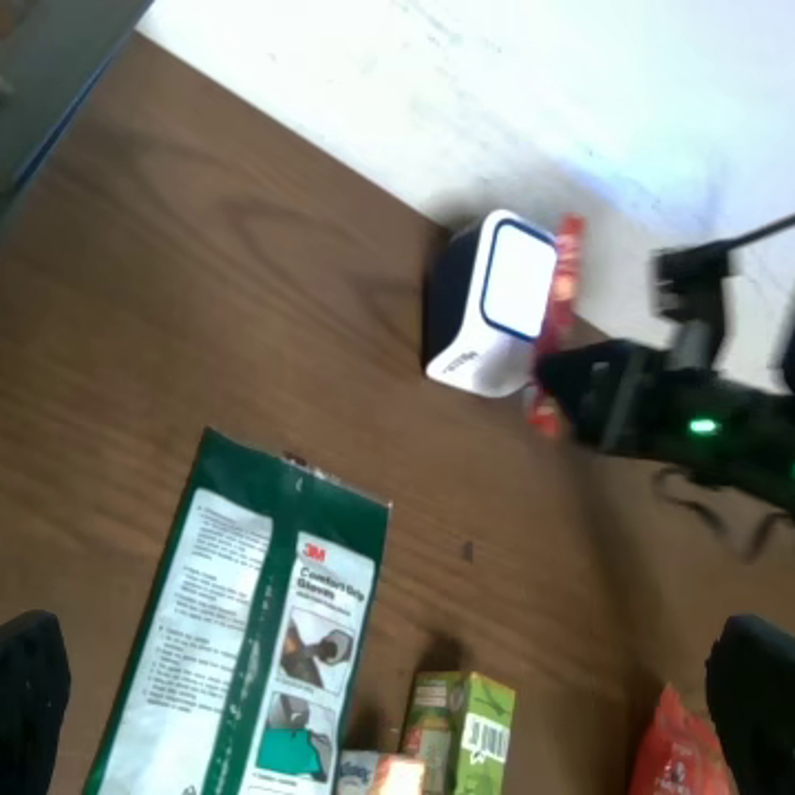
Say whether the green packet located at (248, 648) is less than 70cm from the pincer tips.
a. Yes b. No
a
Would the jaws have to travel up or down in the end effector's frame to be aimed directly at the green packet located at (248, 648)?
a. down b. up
a
